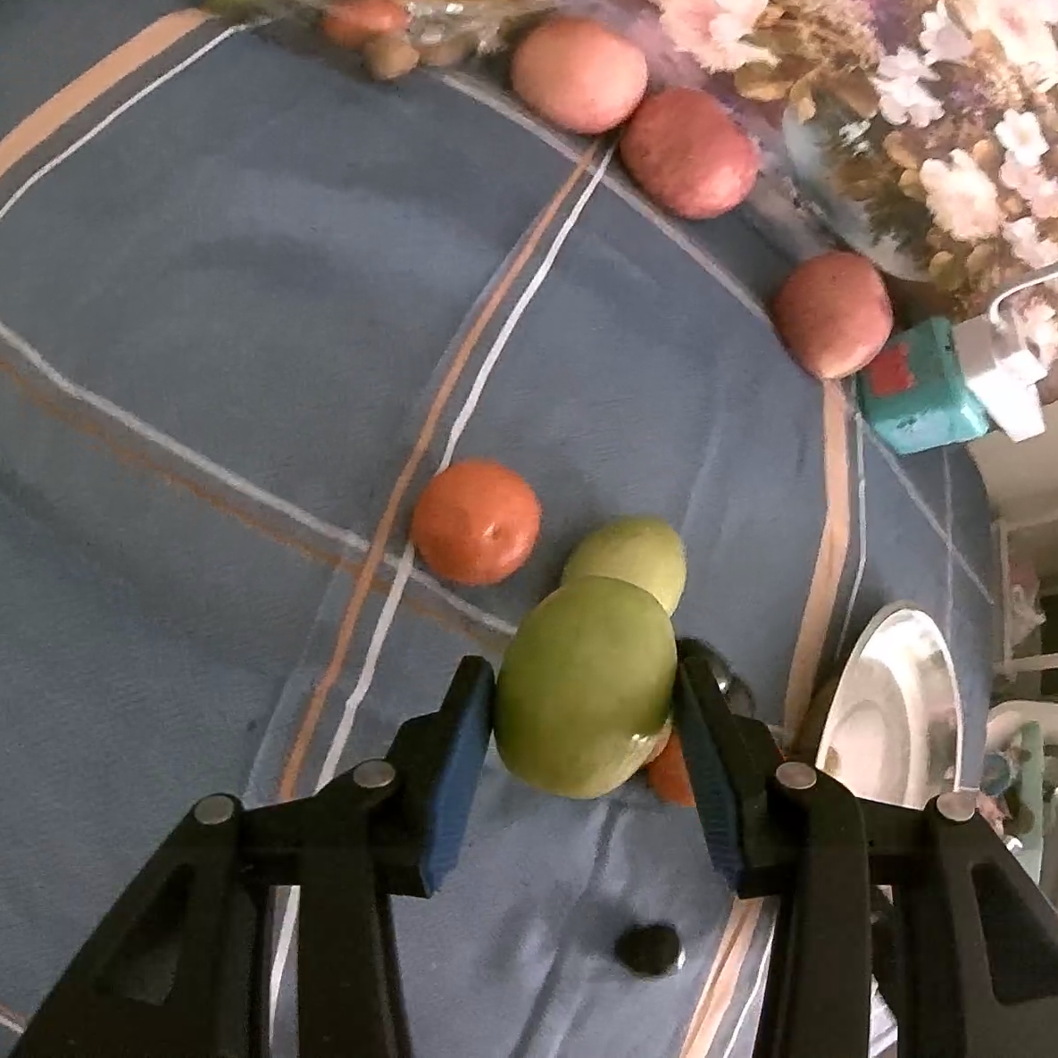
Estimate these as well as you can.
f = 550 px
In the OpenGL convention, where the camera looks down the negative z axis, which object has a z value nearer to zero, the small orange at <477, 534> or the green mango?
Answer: The green mango.
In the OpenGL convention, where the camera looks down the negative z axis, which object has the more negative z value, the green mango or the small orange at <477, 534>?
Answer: The small orange.
